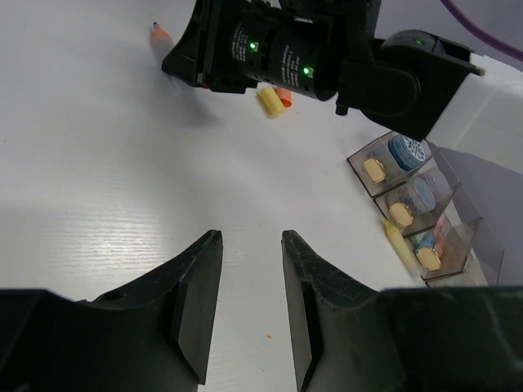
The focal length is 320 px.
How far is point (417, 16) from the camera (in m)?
0.714
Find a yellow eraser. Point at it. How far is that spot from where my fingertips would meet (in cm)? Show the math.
Where the fingertips would meet: pixel (251, 235), depth ≈ 14.9 cm
Yellow eraser: pixel (267, 95), depth ≈ 44.3 cm
Ahead = object depth - fingertip depth = 44.3 - 14.9 = 29.4 cm
Right of the fingertips ≈ 1.1 cm
Down from the fingertips ≈ -16.2 cm
Total distance = √(ahead² + right² + down²) = √(29.4² + 1.1² + (-16.2)²) = 33.6 cm
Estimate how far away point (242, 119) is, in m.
0.413
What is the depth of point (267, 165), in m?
0.406
